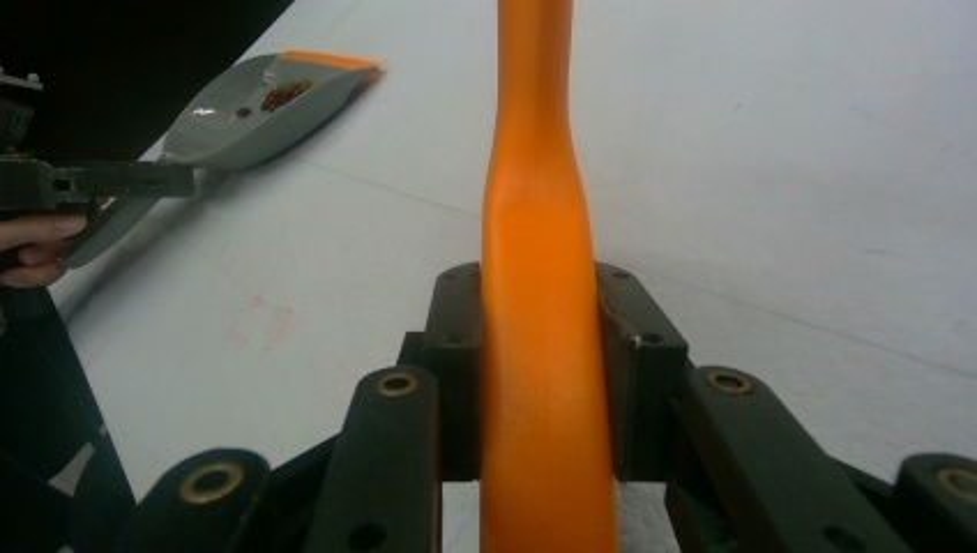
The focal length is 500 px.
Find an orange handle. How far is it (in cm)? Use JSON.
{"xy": [547, 473], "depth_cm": 7.6}
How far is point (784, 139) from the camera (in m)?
0.185
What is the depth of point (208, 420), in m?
0.247
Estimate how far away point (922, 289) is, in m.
0.140
